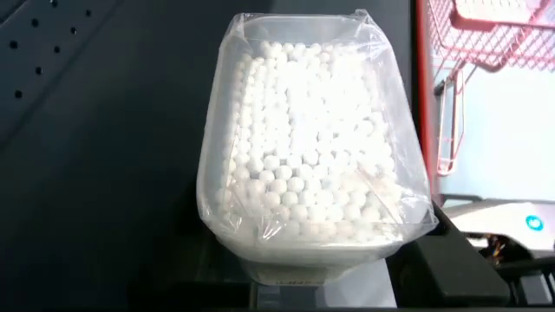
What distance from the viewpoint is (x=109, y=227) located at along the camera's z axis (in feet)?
0.63

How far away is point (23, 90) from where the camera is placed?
21.9cm

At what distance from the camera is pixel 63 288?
0.579 feet

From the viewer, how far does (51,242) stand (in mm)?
188

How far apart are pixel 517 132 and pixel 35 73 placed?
1529 millimetres

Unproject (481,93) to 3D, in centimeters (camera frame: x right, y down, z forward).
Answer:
(89.2, -29.7, 123.3)

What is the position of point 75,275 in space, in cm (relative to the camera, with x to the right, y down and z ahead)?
(-12.5, 7.1, 18.0)

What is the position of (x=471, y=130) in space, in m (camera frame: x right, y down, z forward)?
(0.796, -0.127, 1.160)

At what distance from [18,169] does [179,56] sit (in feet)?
0.47

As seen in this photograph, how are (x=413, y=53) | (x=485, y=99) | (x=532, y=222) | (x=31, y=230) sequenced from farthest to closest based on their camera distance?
1. (x=485, y=99)
2. (x=532, y=222)
3. (x=413, y=53)
4. (x=31, y=230)

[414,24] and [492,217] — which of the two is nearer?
[414,24]

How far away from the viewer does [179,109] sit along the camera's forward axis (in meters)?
0.22

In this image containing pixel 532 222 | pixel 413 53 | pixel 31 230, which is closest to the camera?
pixel 31 230

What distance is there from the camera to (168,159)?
0.686 ft

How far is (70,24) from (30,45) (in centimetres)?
4.1

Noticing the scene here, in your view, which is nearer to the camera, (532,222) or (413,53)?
(413,53)

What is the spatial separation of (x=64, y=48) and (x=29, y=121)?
0.07 metres

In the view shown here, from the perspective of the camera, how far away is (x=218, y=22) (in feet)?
0.87

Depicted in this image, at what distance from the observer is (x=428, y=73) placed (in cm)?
25.2

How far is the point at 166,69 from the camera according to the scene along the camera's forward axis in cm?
23.9

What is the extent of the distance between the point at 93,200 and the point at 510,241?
1.02 meters

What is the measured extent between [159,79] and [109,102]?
0.04 metres

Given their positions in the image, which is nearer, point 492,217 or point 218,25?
point 218,25
